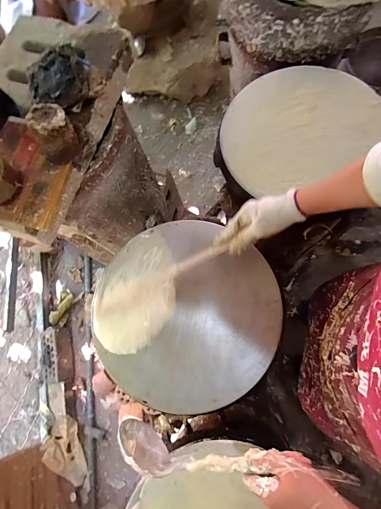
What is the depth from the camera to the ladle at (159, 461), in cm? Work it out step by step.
Edge pixels: (119, 425), (356, 483)
Physical size parallel to the image plane ~ 35.3 cm
Size in the image = sqrt((356 - 119)**2 + (483 - 425)**2) = 244 px
Focal length ~ 290 px
Depth = focal length * physical size / size in the image = 290 * 35.3 / 244 = 42.0 cm
